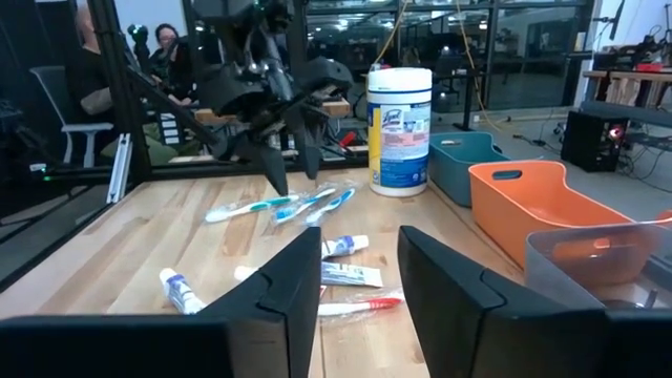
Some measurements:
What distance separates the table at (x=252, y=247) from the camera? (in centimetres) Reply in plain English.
From the viewpoint of this photo, the table at (x=252, y=247) is 46.4 centimetres away.
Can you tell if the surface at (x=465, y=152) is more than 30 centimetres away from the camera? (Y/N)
Y
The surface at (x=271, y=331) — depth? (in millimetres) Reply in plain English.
The range from the camera to the surface at (x=271, y=331) is 51 millimetres.
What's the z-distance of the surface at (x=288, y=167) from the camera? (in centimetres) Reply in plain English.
From the viewpoint of this photo, the surface at (x=288, y=167) is 75.3 centimetres away.
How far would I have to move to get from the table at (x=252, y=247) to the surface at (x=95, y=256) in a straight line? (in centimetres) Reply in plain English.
distance from the table at (x=252, y=247) to the surface at (x=95, y=256) is roughly 21.1 centimetres
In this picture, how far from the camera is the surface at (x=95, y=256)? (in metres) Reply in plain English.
Relative to the camera, the surface at (x=95, y=256) sits at a depth of 0.455 metres.
